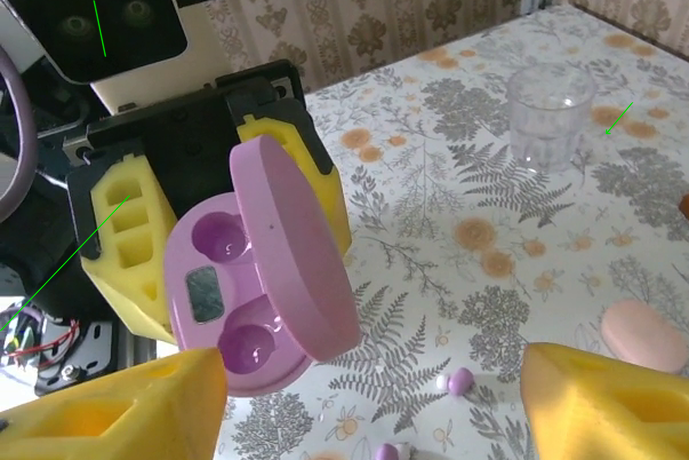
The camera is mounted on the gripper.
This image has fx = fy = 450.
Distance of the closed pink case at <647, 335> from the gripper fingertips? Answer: 30.9 centimeters.
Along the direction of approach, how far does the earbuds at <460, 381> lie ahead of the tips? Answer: 17.3 centimeters.
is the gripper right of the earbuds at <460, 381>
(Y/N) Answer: N.
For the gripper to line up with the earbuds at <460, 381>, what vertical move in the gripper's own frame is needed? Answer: Down: 19.3 centimeters.
